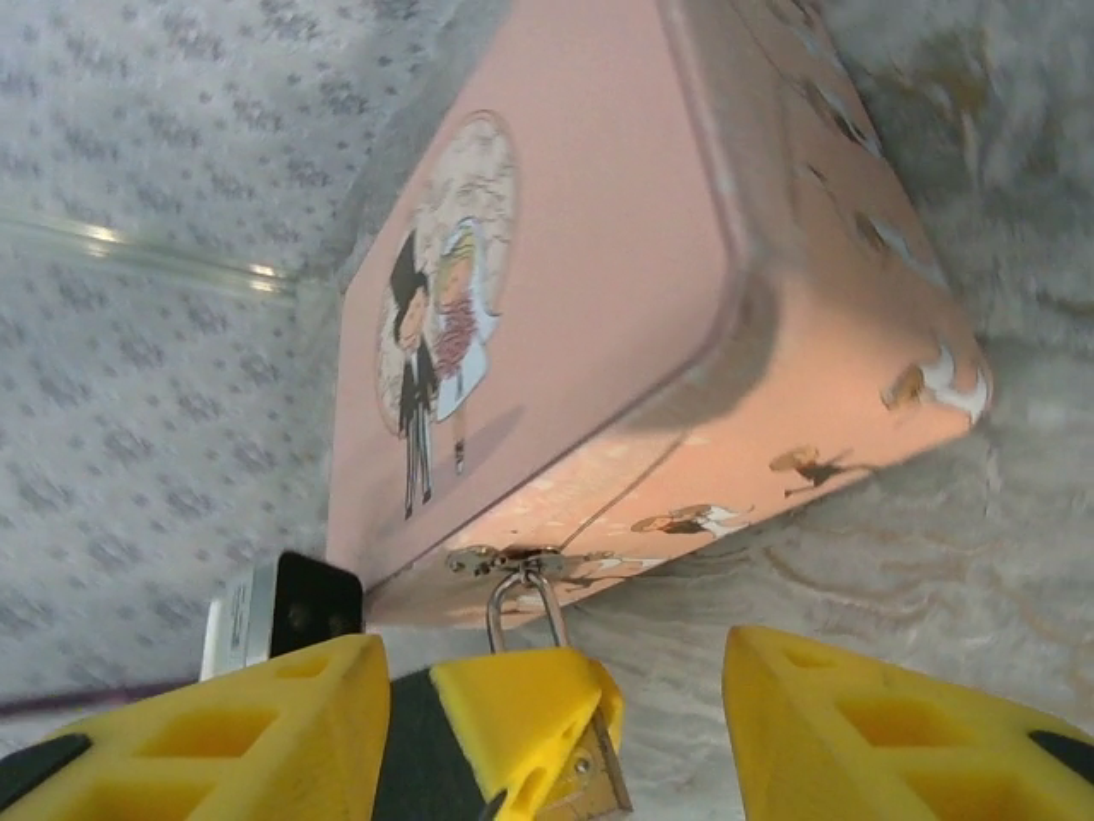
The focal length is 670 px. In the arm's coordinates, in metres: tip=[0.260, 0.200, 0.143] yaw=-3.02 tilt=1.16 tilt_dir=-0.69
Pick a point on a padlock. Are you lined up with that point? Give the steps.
Padlock: at (590, 773)
Where the gripper would land if lowered vertically: (1005, 630)
Gap right in the picture ≈ -0.063 m
Gap up in the picture ≈ -0.031 m
Picture right, in the arm's axes = (cos(yaw), sin(yaw)) = (cos(-3.02), sin(-3.02)) = (-0.993, -0.121)
Picture up, in the arm's axes = (-sin(yaw), cos(yaw)) = (0.121, -0.993)
Move = gap right × picture right + gap up × picture up = -0.063 × (-0.993, -0.121) + (-0.031) × (0.121, -0.993) = (0.059, 0.038) m
Goal = tip + move = (0.260, 0.200) + (0.059, 0.038) = (0.319, 0.238) m
Length of the move = √(0.059² + 0.038²) = 0.070 m
Lined up (within 0.02 m)? 0.070 ≥ 0.02, so no
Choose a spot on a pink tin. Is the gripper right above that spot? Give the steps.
Pink tin: at (564, 308)
Where the gripper would land if lowered vertically: (1005, 630)
Gap right in the picture ≈ -0.039 m
Gap up in the picture ≈ 0.077 m
Picture right, in the arm's axes = (cos(yaw), sin(yaw)) = (cos(-3.02), sin(-3.02)) = (-0.993, -0.121)
Picture up, in the arm's axes = (-sin(yaw), cos(yaw)) = (0.121, -0.993)
Move = gap right × picture right + gap up × picture up = -0.039 × (-0.993, -0.121) + 0.077 × (0.121, -0.993) = (0.048, -0.072) m
Goal = tip + move = (0.260, 0.200) + (0.048, -0.072) = (0.308, 0.128) m
Length of the move = √(0.048² + (-0.072)²) = 0.087 m
Lined up (within 0.02 m)? 0.087 ≥ 0.02, so no
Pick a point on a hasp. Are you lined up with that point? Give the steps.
Hasp: at (515, 563)
Where the gripper would land if lowered vertically: (1005, 630)
Gap right in the picture ≈ -0.094 m
Gap up in the picture ≈ 0.022 m
Picture right, in the arm's axes = (cos(yaw), sin(yaw)) = (cos(-3.02), sin(-3.02)) = (-0.993, -0.121)
Picture up, in the arm's axes = (-sin(yaw), cos(yaw)) = (0.121, -0.993)
Move = gap right × picture right + gap up × picture up = -0.094 × (-0.993, -0.121) + 0.022 × (0.121, -0.993) = (0.096, -0.010) m
Goal = tip + move = (0.260, 0.200) + (0.096, -0.010) = (0.356, 0.190) m
Length of the move = √(0.096² + (-0.010)²) = 0.097 m
Lined up (within 0.02 m)? 0.097 ≥ 0.02, so no
